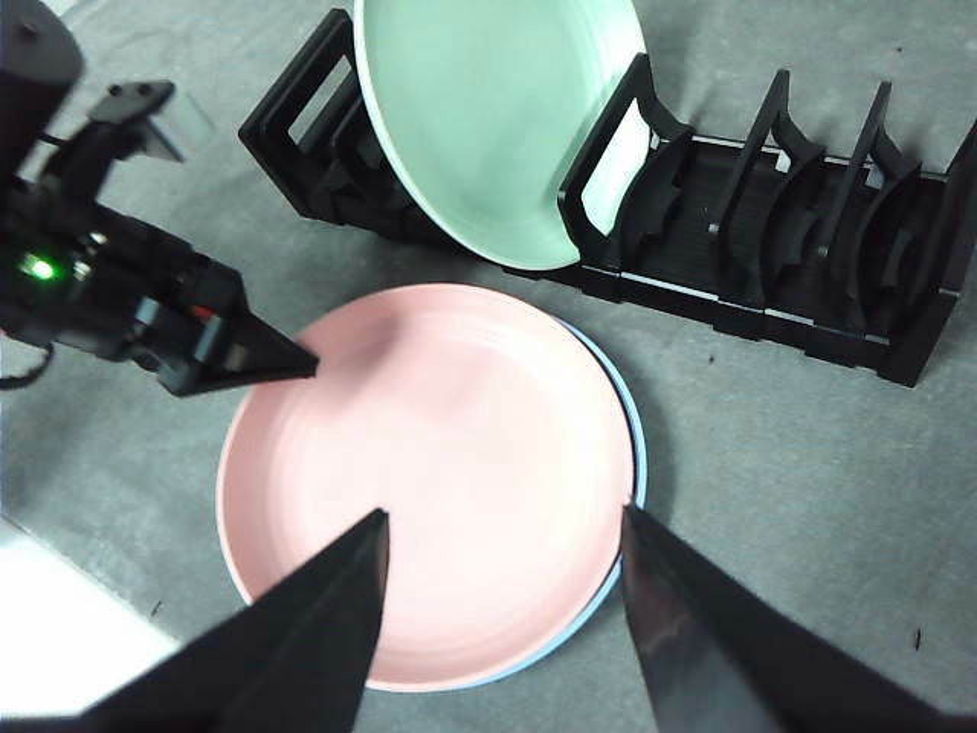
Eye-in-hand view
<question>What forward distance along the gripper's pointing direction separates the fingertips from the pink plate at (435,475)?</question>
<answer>about 21.7 cm</answer>
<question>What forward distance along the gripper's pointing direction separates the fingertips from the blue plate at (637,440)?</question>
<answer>about 18.6 cm</answer>
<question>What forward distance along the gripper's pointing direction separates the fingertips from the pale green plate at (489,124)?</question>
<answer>about 28.7 cm</answer>
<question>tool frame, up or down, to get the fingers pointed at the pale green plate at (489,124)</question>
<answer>up</answer>
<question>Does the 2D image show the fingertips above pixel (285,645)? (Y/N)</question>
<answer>Y</answer>
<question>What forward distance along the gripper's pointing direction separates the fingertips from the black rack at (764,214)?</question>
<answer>about 26.6 cm</answer>
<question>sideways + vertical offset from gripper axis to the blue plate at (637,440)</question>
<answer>6.4 cm right / 7.9 cm down</answer>
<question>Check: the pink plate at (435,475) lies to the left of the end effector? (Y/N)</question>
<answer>Y</answer>
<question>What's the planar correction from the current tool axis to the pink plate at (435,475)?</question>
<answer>3.5 cm left / 11.7 cm down</answer>
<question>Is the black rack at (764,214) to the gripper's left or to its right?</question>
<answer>right</answer>
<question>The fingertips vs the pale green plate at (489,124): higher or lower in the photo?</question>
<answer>lower</answer>
